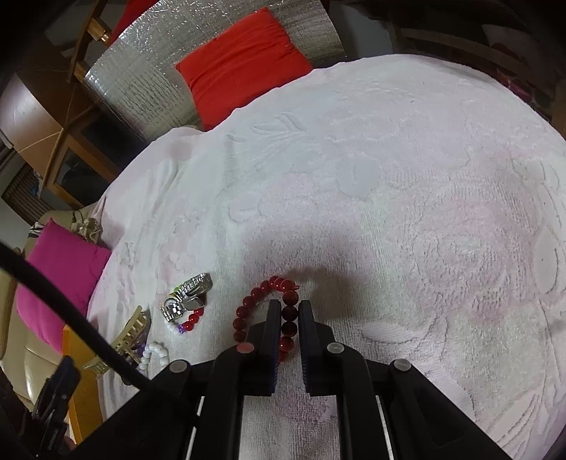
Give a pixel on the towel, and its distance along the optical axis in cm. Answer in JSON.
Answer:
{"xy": [389, 177], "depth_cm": 16.3}

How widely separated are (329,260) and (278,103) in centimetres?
36.3

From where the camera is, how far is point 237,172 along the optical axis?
268 millimetres

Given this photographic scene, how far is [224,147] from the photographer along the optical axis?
1.163ft

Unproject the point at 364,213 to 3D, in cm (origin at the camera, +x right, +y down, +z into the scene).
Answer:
(6.0, -2.7, 15.8)

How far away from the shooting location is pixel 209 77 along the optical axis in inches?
20.92

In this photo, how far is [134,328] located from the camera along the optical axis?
20.4 cm

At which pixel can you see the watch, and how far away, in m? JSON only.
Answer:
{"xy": [188, 297], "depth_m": 0.181}

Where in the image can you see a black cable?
[71,318]

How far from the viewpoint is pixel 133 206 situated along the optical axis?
0.485m

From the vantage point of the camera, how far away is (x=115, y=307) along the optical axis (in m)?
0.285

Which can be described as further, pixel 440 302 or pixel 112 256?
pixel 112 256

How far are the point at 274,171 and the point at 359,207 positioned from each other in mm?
112

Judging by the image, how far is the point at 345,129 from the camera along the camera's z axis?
0.219 meters

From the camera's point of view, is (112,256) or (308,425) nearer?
(308,425)

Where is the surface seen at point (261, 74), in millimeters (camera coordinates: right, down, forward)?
(-76, -530, 502)

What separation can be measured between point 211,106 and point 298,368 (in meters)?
0.736

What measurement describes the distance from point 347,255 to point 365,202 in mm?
48

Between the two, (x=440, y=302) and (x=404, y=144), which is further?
(x=404, y=144)

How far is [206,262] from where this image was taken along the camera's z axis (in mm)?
209

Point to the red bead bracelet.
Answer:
(262, 308)
